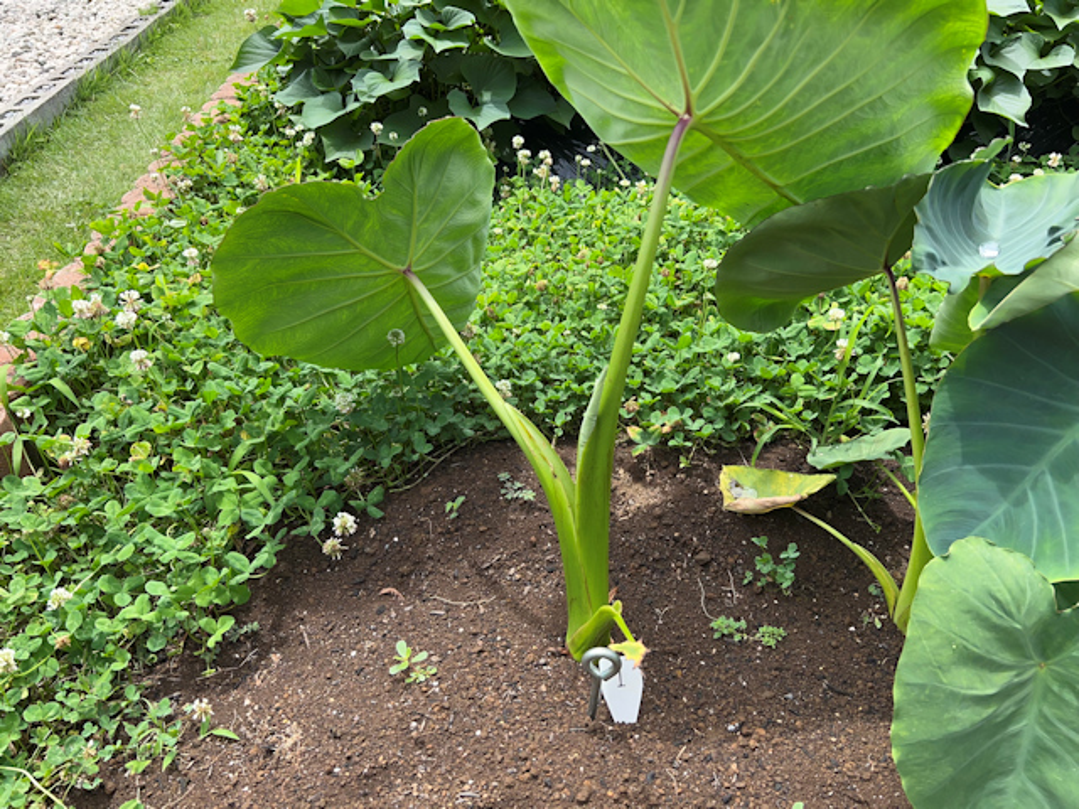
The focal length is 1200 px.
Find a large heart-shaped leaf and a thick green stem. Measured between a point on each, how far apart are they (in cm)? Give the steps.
Large heart-shaped leaf: at (361, 257), depth ~ 109.6 cm
Thick green stem: at (614, 388), depth ~ 90.6 cm
Offset in the image plane ~ 25.2 cm
Depth offset = 109.6 - 90.6 = 19.0 cm
Straight-line distance = sqrt(offset in the image plane**2 + depth offset**2) = sqrt(25.2**2 + 19.0**2) = 31.6 cm
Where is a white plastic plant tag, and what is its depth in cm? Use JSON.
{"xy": [624, 693], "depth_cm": 92.9}
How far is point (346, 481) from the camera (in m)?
1.172
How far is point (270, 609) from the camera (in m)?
1.093
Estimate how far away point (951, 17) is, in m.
0.859
